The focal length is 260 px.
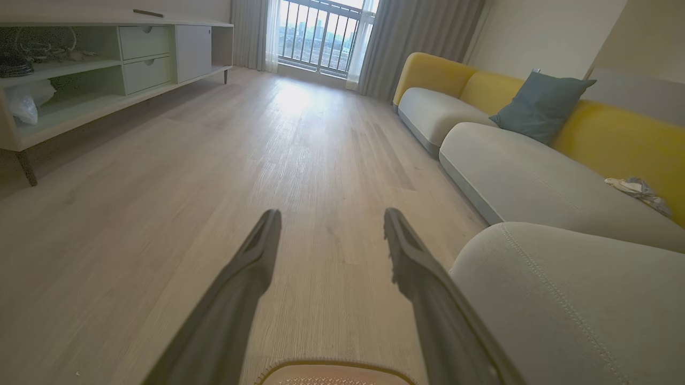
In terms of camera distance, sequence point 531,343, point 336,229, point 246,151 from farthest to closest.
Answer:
point 246,151 > point 336,229 > point 531,343

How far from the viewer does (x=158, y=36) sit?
4.032ft

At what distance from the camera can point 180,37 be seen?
4.542 feet

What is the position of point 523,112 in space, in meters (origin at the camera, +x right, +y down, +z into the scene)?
(1.193, -0.476, 1.676)

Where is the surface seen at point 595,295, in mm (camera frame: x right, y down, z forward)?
(429, 186, 419)

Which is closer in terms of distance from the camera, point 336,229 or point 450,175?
point 336,229

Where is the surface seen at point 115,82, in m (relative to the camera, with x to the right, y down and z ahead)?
(-0.945, -0.436, 1.075)

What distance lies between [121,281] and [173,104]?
141.8 cm

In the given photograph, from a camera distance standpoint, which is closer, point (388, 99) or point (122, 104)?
point (122, 104)

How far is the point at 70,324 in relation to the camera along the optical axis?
20.72 inches

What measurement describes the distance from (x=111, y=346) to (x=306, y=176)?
903mm

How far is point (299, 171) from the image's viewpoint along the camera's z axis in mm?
1301

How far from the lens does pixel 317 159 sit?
1.467 meters

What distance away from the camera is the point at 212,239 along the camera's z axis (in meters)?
0.811

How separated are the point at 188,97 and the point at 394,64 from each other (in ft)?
8.355

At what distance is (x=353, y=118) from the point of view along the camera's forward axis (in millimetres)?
2366

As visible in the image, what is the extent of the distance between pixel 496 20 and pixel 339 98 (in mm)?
1973

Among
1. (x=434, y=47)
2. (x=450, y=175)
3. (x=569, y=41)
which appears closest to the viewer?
(x=450, y=175)

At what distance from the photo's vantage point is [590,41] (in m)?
1.774

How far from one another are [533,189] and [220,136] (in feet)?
4.936

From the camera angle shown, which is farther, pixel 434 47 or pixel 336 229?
pixel 434 47

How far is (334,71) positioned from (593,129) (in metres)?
2.878

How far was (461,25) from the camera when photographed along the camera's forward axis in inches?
127.41
